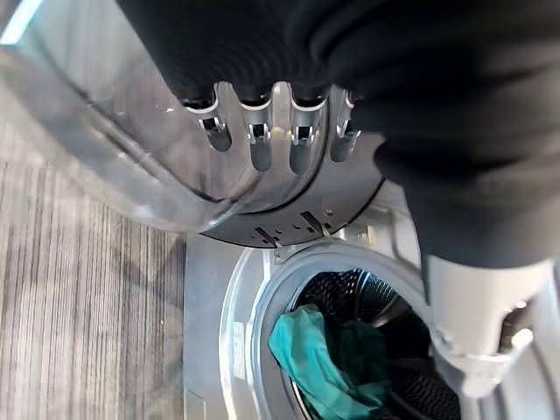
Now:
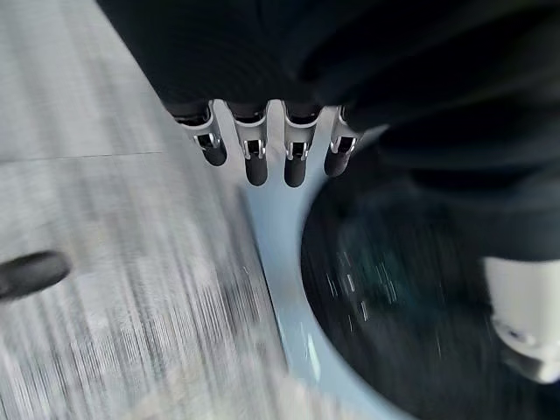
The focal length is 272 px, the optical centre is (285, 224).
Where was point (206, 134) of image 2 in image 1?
on the gripper
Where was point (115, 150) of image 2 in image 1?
[39, 163]
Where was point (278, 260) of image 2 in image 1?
[198, 316]
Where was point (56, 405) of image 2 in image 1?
out of view
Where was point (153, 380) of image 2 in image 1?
out of view
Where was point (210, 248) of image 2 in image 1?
[122, 290]
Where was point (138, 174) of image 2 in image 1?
[58, 192]
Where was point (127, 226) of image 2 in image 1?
[22, 246]
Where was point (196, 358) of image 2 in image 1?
out of view
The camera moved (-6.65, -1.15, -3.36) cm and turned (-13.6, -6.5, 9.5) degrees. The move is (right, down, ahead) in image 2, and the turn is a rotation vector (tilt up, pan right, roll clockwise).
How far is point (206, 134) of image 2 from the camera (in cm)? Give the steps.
Match in image 1: it moves with the camera, so can't triangulate
Depth by eye ≈ 15.1 cm
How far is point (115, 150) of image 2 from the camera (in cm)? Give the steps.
Match in image 1: (39, 163)
Lens distortion: small
With the camera's turn undone = (39, 163) rotated by (13.6, 6.5, -9.5) degrees = (66, 139)
Shift in x = 66 - 115 = -49 px
Pixels from centre = 66 - 285 = -219 px
Depth = (focal length × move right - pixels from centre × move ahead) / shift = (272 × (-6.65) - (-219) × (-3.36)) / (-49) = (-1808.8 - 735.84) / (-49) = -2544.64 / (-49) = 51.9 cm
